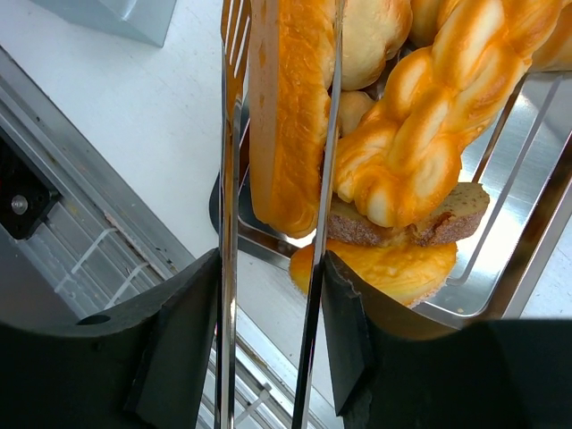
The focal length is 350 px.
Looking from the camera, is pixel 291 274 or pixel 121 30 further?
pixel 121 30

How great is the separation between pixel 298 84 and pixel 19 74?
0.365 m

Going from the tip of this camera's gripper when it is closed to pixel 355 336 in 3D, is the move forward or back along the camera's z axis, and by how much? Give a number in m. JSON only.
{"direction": "back", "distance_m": 0.073}

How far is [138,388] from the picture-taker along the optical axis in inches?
2.58

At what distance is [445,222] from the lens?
0.204 meters

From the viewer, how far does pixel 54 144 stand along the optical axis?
0.365m

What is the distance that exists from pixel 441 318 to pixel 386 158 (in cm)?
15.4

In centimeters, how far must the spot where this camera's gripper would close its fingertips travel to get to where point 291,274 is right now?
10.2

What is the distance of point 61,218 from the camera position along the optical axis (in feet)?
1.178

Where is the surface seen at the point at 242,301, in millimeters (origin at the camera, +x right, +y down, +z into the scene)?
(-40, 74, 317)

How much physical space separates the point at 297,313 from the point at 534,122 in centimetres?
23.8

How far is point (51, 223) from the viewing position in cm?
36.2

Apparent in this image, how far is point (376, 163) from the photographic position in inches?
8.04

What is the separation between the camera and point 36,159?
36.2cm

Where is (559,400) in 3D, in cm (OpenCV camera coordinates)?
(2.3, 1.5, 2.9)

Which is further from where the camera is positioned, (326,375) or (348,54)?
(326,375)

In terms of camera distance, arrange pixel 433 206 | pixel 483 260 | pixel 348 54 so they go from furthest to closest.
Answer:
pixel 483 260 → pixel 348 54 → pixel 433 206

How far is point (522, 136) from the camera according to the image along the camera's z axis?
259 mm

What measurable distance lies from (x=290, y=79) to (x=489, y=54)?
11.0cm

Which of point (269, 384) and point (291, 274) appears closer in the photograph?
point (291, 274)

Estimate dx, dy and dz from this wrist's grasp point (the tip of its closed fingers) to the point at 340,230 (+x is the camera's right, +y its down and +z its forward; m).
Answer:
(0.043, -0.010, 0.087)

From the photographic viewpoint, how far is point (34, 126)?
0.368 m

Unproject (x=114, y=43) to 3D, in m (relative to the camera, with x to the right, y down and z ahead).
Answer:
(-0.162, -0.167, 0.328)

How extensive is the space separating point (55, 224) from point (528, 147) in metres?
0.437

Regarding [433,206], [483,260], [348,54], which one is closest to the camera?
[433,206]

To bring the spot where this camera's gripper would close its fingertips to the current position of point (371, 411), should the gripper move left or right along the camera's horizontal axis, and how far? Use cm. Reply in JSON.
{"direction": "right", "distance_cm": 2.4}

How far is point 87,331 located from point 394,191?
0.553ft
